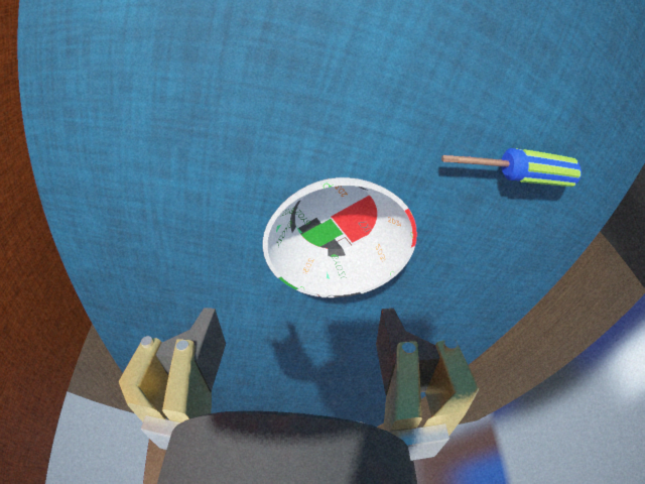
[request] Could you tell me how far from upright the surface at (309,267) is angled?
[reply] 29 degrees
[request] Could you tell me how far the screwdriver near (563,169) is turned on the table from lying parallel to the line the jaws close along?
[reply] 1 degree
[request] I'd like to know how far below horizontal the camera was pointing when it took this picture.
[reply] 48 degrees
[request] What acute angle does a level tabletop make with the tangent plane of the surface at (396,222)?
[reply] 61 degrees
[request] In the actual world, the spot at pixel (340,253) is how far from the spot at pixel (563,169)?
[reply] 16.9 cm
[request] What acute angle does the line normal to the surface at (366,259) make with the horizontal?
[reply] 31 degrees
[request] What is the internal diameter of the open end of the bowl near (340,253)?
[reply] 8.3 cm
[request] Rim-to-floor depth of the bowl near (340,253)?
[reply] 2.9 cm
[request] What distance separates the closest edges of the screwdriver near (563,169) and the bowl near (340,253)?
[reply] 3.6 cm
